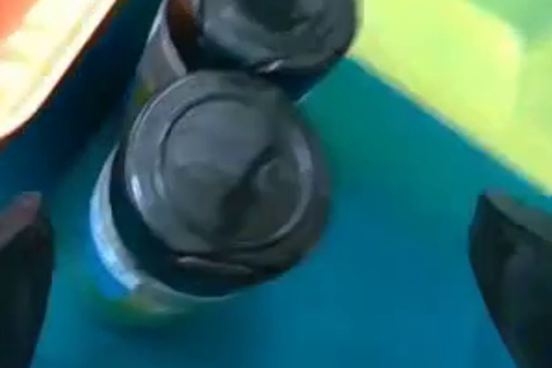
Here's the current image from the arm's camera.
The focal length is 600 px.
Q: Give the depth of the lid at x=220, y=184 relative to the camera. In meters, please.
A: 0.111 m from the camera.
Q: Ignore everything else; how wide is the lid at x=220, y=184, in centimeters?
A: Close to 4.3 cm.
